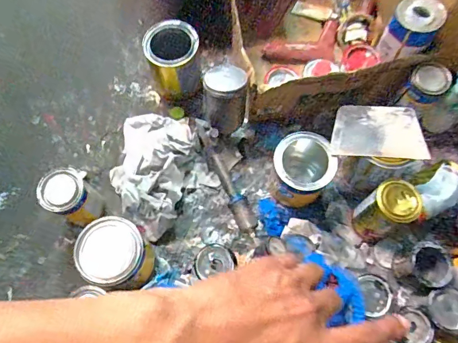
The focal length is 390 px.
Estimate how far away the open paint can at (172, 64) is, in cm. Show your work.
Endpoints: (171, 19), (171, 99)
Physical span ≈ 16.6 cm
Span in pixels = 99 - 19 = 80 px
Depth = focal length × physical span / span in pixels = 390 × 16.6 / 80 = 80.9 cm
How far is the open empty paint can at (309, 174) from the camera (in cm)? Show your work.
Endpoints: (302, 131), (302, 206)
Physical span ≈ 13.6 cm
Span in pixels = 206 - 131 = 75 px
Depth = focal length × physical span / span in pixels = 390 × 13.6 / 75 = 70.7 cm
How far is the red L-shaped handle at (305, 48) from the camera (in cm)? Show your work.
Endpoints: (263, 48), (335, 42)
Physical span ≈ 16.3 cm
Span in pixels = √((335 - 263)² + (48 - 42)²) = 72 px
Depth = focal length × physical span / span in pixels = 390 × 16.3 / 72 = 88.3 cm
